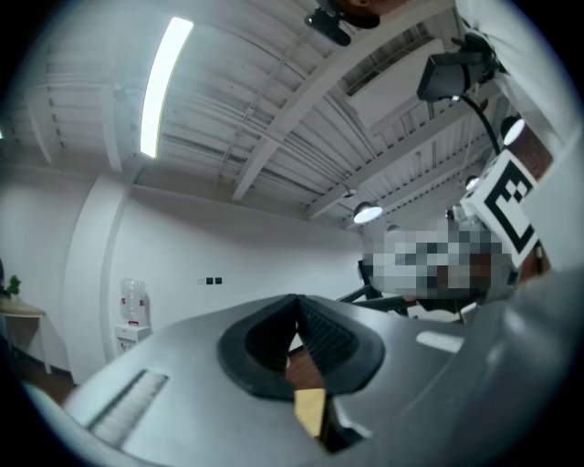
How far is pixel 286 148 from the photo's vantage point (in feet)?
4.508

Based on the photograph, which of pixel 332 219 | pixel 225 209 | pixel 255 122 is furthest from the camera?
pixel 332 219

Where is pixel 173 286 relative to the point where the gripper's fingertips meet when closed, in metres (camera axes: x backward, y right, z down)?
(-1.128, -1.352, 0.603)

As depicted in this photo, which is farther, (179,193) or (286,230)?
(286,230)

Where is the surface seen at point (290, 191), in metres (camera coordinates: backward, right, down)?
(-2.651, 0.006, -0.775)

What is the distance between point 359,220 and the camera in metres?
2.193

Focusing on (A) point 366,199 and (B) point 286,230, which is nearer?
(B) point 286,230

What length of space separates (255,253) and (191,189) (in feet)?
4.506

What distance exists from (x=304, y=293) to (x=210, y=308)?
1.571 meters

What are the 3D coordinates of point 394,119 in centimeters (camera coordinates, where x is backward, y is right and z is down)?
(-122.0, 134.3, -142.4)

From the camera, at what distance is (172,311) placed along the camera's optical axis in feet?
3.681

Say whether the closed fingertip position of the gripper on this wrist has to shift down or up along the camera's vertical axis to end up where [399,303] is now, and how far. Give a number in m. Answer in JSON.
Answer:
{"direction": "down", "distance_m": 0.344}

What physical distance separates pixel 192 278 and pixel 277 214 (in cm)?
181.9

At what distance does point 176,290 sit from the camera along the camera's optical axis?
124.3cm

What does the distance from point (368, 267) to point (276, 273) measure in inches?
54.36

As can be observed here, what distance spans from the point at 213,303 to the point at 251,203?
1669mm

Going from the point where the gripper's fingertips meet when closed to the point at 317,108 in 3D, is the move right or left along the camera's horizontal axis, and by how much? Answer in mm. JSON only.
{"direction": "right", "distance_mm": 302}

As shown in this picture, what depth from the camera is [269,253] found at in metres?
2.270

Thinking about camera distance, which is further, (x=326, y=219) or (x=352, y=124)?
(x=326, y=219)

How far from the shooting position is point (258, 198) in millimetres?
2518

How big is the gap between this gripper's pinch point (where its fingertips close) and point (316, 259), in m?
2.926

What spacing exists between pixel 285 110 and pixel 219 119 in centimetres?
74.5

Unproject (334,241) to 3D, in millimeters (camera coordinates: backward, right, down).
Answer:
(-3683, 1217, 306)

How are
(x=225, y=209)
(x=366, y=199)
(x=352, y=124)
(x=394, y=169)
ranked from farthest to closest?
(x=366, y=199) > (x=394, y=169) > (x=225, y=209) > (x=352, y=124)

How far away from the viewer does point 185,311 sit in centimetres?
121.4

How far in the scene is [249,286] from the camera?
1.833 metres

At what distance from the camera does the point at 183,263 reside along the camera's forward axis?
1413 mm
